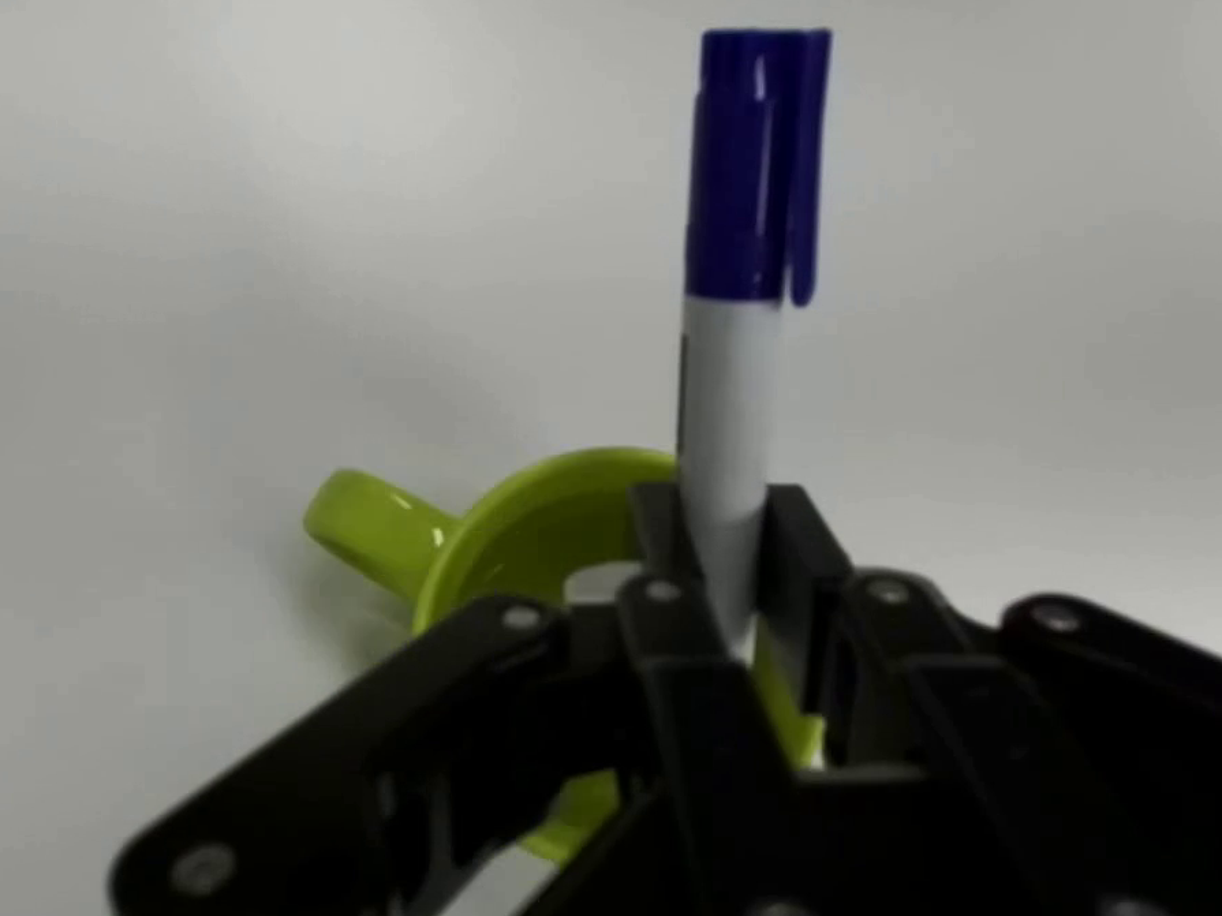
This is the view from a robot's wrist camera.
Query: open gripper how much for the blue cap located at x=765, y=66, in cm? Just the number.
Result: 1.8
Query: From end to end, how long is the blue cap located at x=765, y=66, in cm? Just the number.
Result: 3.6
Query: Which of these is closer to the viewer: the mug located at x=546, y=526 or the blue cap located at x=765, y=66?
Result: blue cap
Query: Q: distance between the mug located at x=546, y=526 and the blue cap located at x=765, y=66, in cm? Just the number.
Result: 11.7
